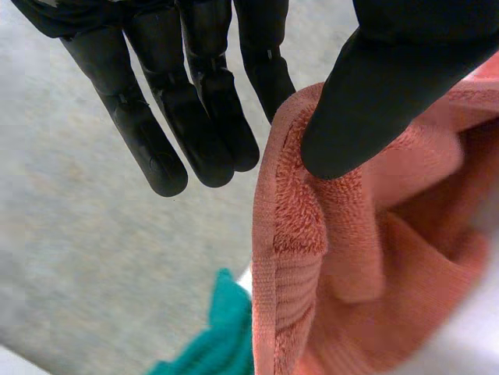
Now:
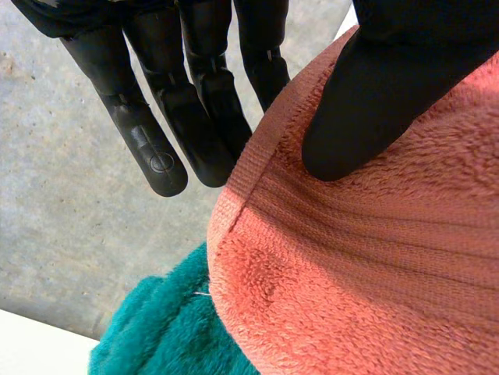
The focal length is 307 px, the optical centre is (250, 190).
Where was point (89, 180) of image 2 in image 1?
[111, 260]
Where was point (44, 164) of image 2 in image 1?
[81, 243]
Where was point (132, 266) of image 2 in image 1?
[128, 333]
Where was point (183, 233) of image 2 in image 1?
[173, 311]
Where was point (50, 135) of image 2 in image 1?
[91, 222]
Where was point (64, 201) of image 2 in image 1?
[88, 273]
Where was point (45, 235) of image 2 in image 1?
[67, 298]
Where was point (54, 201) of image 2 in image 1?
[81, 272]
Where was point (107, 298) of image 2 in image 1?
[101, 357]
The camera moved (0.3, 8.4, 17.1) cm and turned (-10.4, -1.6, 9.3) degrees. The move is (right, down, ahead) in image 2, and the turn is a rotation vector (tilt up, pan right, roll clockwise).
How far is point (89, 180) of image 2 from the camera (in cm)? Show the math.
Match in image 1: (111, 260)
Lens distortion: small
Without the rotation = (111, 260) rotated by (10.4, 1.6, -9.3) degrees = (133, 223)
Disparity in x = 133 − 89 = 44 px
Pixels from centre = 133 − 250 = -117 px
Depth = (focal length × move right − pixels from centre × move ahead) ÷ disparity = (307 × 0.3 − (-117) × 17.1) ÷ 44 = (92.1 − (-2000.7)) ÷ 44 = 2092.8 ÷ 44 = 47.6 cm
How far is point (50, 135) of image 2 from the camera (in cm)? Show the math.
Match in image 1: (91, 222)
Lens distortion: small
Without the rotation = (91, 222) rotated by (10.4, 1.6, -9.3) degrees = (106, 190)
Disparity in x = 106 − 50 = 56 px
Pixels from centre = 106 − 250 = -144 px
Depth = (focal length × move right − pixels from centre × move ahead) ÷ disparity = (307 × 0.3 − (-144) × 17.1) ÷ 56 = (92.1 − (-2462.4)) ÷ 56 = 2554.5 ÷ 56 = 45.6 cm
